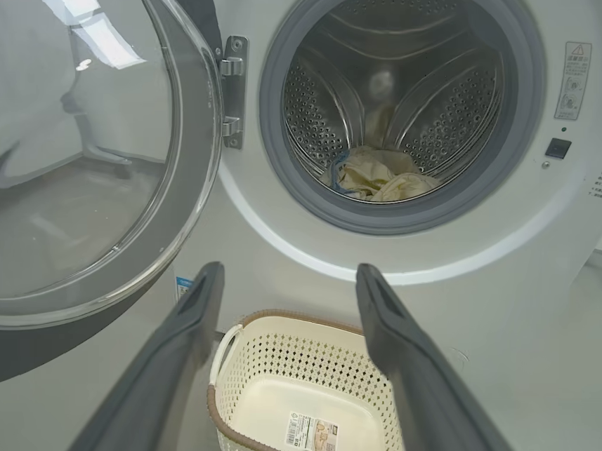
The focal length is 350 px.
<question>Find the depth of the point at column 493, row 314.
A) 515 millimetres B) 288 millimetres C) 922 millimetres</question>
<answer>A</answer>
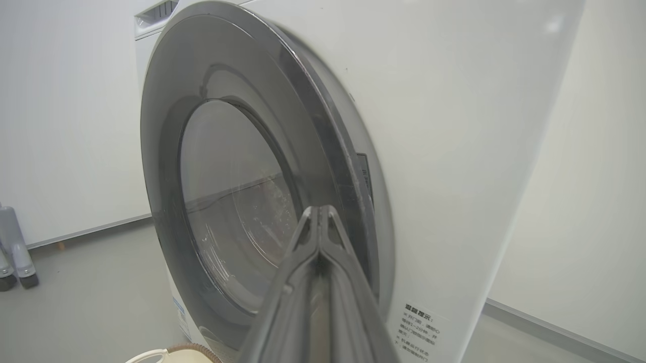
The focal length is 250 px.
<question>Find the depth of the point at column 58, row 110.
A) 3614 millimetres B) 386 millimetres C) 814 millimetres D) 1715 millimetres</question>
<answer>C</answer>
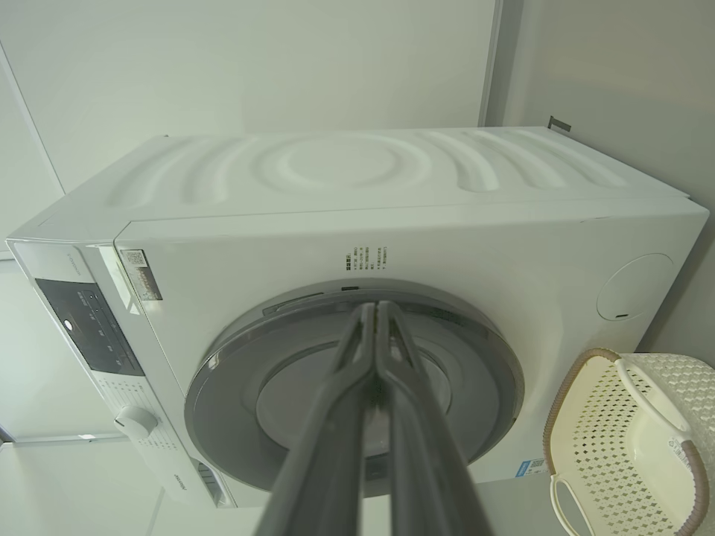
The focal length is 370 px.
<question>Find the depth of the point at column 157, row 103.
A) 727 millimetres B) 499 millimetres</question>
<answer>A</answer>
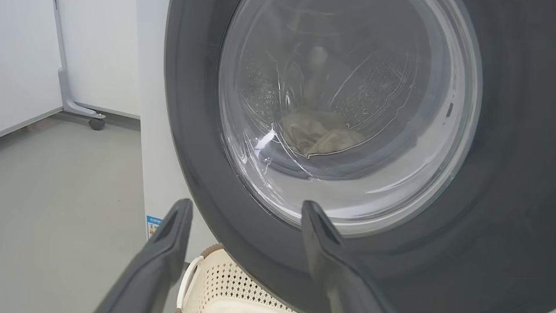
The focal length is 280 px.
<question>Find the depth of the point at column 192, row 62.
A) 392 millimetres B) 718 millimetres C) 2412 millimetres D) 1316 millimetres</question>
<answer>A</answer>
